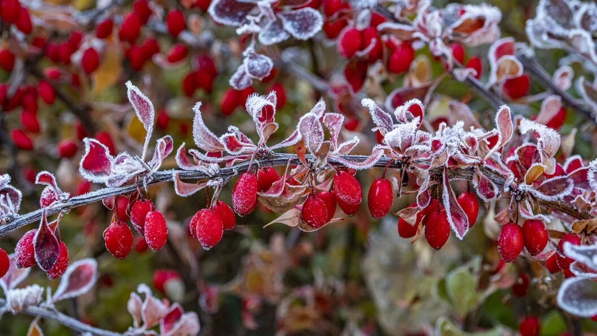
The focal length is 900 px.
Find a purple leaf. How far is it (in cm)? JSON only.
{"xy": [454, 209], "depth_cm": 20.4}
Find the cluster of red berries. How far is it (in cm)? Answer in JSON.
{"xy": [140, 224], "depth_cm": 20.5}
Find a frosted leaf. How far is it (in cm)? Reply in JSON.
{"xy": [142, 111], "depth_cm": 19.9}
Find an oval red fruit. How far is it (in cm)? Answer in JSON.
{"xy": [245, 194], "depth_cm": 19.8}
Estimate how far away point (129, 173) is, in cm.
19.7
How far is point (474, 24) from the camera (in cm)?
26.1
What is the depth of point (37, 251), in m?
0.199
